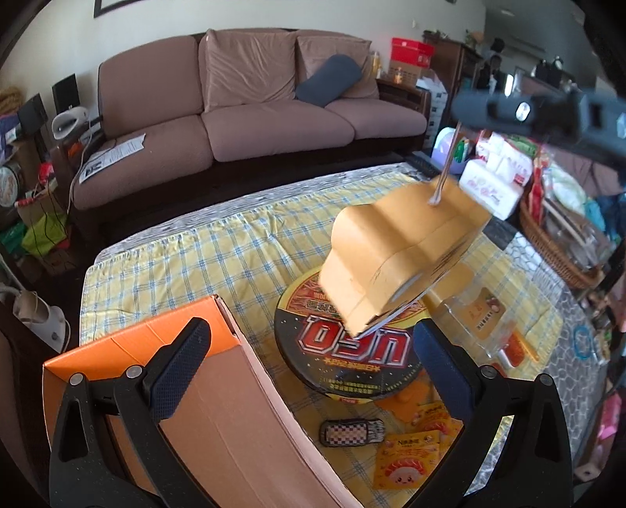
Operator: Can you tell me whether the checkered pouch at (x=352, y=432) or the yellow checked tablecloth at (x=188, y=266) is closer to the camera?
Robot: checkered pouch
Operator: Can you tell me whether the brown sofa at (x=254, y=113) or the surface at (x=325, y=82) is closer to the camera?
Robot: brown sofa at (x=254, y=113)
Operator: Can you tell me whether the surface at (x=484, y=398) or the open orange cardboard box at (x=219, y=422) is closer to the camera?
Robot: surface at (x=484, y=398)
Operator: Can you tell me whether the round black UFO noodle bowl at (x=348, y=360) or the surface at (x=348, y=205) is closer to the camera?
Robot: round black UFO noodle bowl at (x=348, y=360)
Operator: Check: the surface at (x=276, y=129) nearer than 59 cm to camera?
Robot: no
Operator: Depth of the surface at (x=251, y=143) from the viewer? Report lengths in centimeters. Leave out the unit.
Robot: 81.8
